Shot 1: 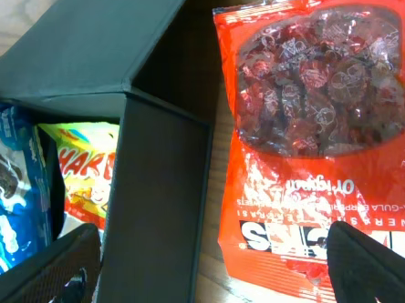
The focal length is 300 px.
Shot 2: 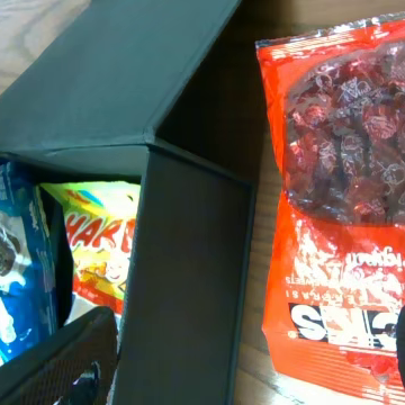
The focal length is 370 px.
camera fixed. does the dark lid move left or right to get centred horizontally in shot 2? right
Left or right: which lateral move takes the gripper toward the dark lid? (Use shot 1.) left
